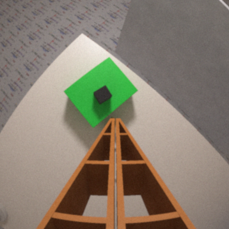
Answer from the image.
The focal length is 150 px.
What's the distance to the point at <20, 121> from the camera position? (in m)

0.404m

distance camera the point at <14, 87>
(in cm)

100.8cm

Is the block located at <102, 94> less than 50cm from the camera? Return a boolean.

true

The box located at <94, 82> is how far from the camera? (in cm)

37.5cm

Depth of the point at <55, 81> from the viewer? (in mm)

426mm

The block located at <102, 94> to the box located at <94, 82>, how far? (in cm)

5.3cm

